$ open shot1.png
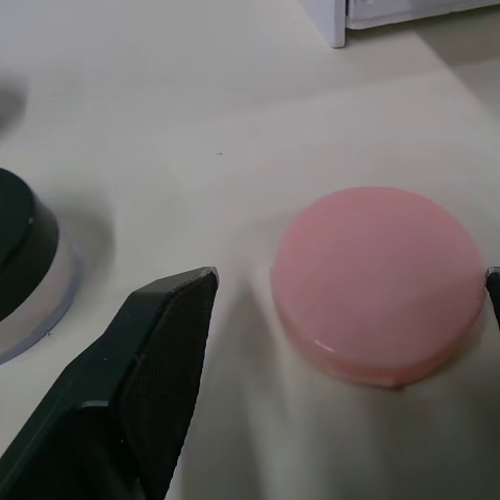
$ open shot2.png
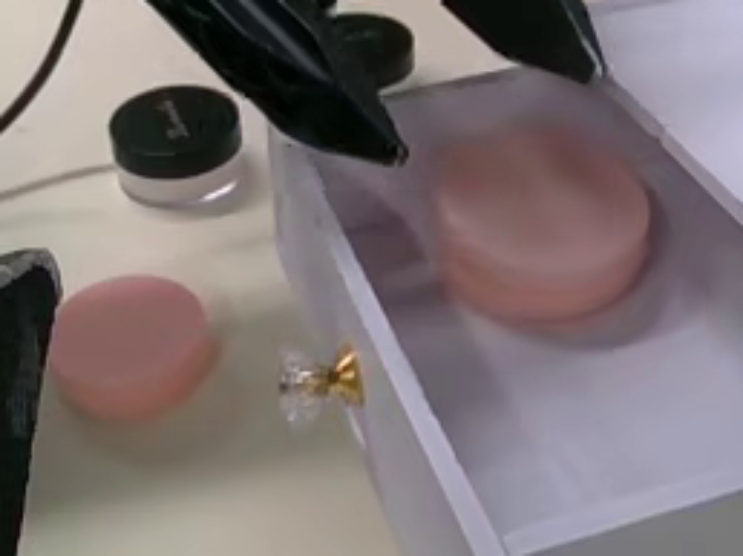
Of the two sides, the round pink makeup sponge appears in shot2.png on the left.
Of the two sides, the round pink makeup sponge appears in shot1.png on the right.
